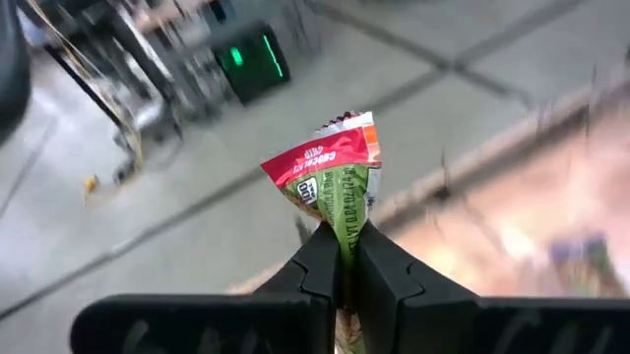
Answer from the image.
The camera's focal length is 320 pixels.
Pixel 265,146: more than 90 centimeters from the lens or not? yes
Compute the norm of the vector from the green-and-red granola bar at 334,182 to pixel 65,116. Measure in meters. Straight line: 4.504 meters.
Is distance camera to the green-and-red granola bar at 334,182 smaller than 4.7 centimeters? no
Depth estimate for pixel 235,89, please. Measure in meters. Approximately 2.596 meters.
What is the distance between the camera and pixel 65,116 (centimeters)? Approximately 353.5 centimeters.
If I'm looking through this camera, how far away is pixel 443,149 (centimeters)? It's 162.1 centimeters away.
